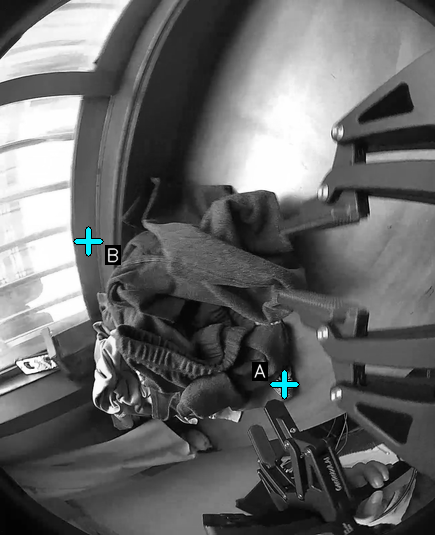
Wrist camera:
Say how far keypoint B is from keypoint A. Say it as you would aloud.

Forty-three centimetres.

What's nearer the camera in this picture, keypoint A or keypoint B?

Keypoint A.

